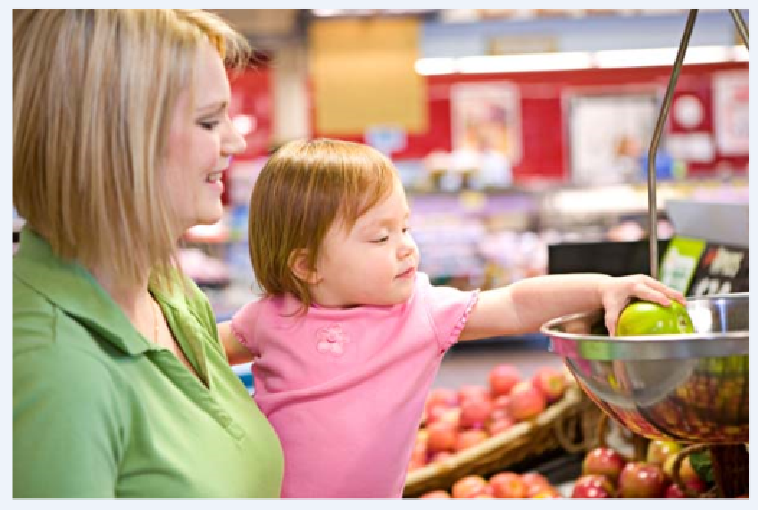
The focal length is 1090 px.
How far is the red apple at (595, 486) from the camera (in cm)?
261.1
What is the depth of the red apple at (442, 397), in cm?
368.9
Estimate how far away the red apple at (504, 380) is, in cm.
355.5
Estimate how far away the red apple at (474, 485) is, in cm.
277.0
